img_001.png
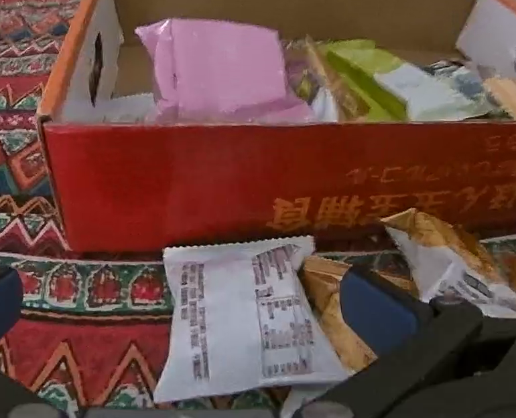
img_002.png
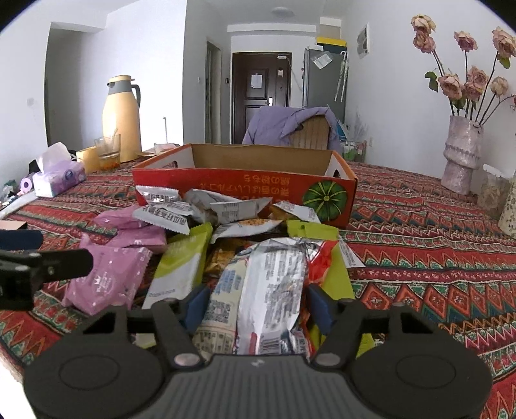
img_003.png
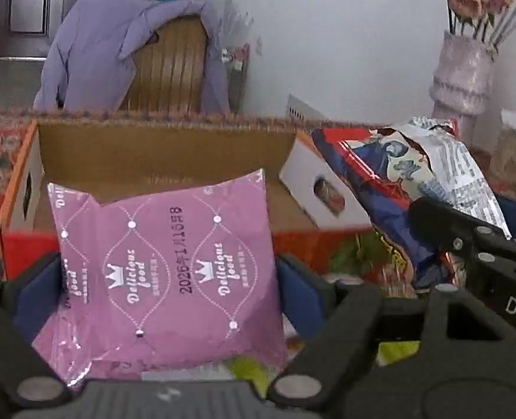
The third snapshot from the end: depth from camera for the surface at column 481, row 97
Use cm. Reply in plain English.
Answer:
From where the picture was taken, the surface at column 481, row 97 is about 25.7 centimeters away.
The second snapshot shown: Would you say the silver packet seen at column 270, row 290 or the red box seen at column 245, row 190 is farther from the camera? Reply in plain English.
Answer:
Given the silver packet seen at column 270, row 290 and the red box seen at column 245, row 190, the farther one from the lens is the red box.
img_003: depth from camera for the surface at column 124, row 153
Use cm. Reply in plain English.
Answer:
From where the picture was taken, the surface at column 124, row 153 is about 49.8 centimeters away.
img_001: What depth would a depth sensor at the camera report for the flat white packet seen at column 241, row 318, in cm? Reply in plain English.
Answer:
From where the picture was taken, the flat white packet seen at column 241, row 318 is about 16.7 centimeters away.
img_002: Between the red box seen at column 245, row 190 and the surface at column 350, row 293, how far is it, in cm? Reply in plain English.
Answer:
From the surface at column 350, row 293 to the red box seen at column 245, row 190 it is 19.9 centimeters.
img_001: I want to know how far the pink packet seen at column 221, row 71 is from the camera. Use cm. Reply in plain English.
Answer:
The distance from the camera to the pink packet seen at column 221, row 71 comes out to 21.5 centimeters.
